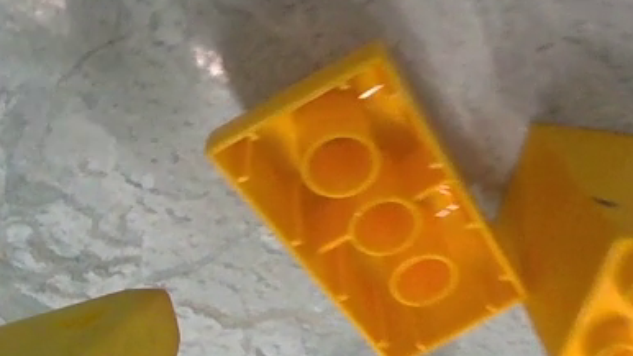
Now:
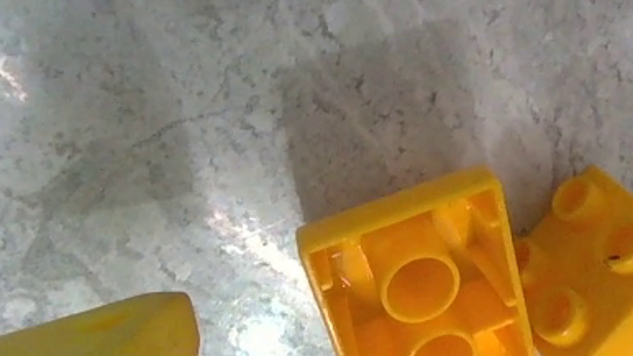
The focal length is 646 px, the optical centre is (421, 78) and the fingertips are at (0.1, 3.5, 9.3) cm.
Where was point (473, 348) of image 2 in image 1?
[412, 212]
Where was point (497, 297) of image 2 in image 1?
[425, 162]
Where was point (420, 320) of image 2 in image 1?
[348, 195]
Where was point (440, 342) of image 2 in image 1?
[377, 209]
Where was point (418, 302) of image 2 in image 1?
[342, 179]
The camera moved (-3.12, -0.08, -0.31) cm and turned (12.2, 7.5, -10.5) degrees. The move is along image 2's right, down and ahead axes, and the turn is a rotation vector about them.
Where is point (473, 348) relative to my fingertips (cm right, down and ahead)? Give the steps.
Match in image 1: (412, 212)
Lens distortion: small
Without the rotation = (412, 212) rotated by (-12.2, -7.5, 10.5) degrees = (283, 354)
Shift in x = 283 − 473 = -190 px
Pixels from centre = 283 − 421 = -138 px
Depth = (focal length × move right − pixels from centre × move ahead) / shift = (646 × (-3.12) − (-138) × (-0.31)) / (-190) = (-2015.52 − 42.78) / (-190) = -2058.3 / (-190) = 10.8 cm
Right of the camera = (x − centre x) × depth / focal length = (473 − 421) × 10.8 / 646 = 0.9 cm
Down from the camera = (y − centre y) × depth / focal length = (348 − 78) × 10.8 / 646 = 4.5 cm
Offset = (right, down, depth) − fingertips = (0.9, 4.5, 10.8) − (0.1, 3.5, 9.3) = (0.8, 1.0, 1.5) cm
Between the fingers? maybe
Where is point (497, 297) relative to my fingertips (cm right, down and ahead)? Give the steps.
Match in image 1: (425, 162)
Lens distortion: small
Without the rotation = (425, 162) rotated by (-12.2, -7.5, 10.5) degrees = (309, 300)
Shift in x = 309 − 497 = -188 px
Pixels from centre = 309 − 421 = -112 px
Depth = (focal length × move right − pixels from centre × move ahead) / shift = (646 × (-3.12) − (-112) × (-0.31)) / (-188) = (-2015.52 − 34.72) / (-188) = -2050.24 / (-188) = 10.9 cm
Right of the camera = (x − centre x) × depth / focal length = (497 − 421) × 10.9 / 646 = 1.3 cm
Down from the camera = (y − centre y) × depth / focal length = (297 − 78) × 10.9 / 646 = 3.7 cm
Offset = (right, down, depth) − fingertips = (1.3, 3.7, 10.9) − (0.1, 3.5, 9.3) = (1.2, 0.2, 1.6) cm
Between the fingers? maybe
